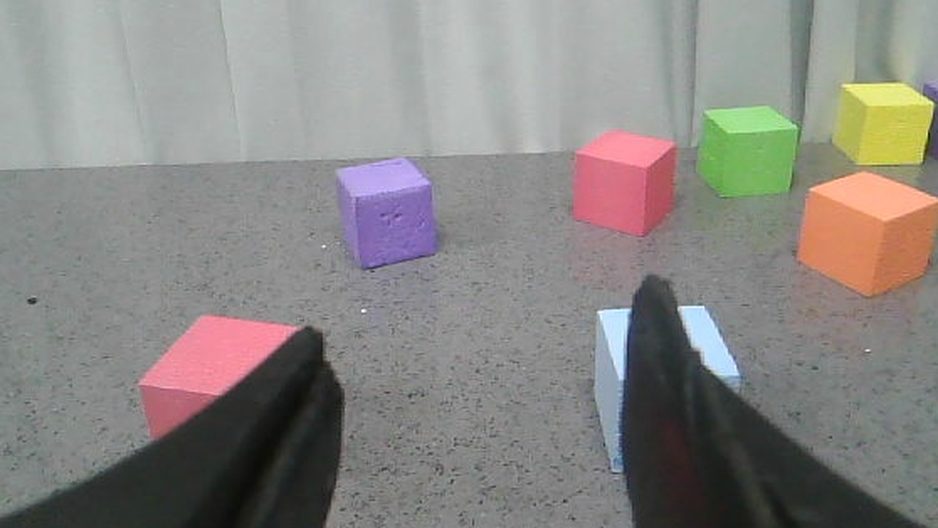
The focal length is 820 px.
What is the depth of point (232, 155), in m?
0.811
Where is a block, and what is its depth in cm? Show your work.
Position in the image: (868, 236)
Opposite edges: (852, 288), (881, 177)
Span in the image = √((881 - 852)² + (288 - 177)²) = 115 px
True span ≈ 8.3 cm
Depth = focal length · true span / span in the image = 820 · 8.3 / 115 = 59.2 cm
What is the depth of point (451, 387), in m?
0.488
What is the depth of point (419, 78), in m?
0.785
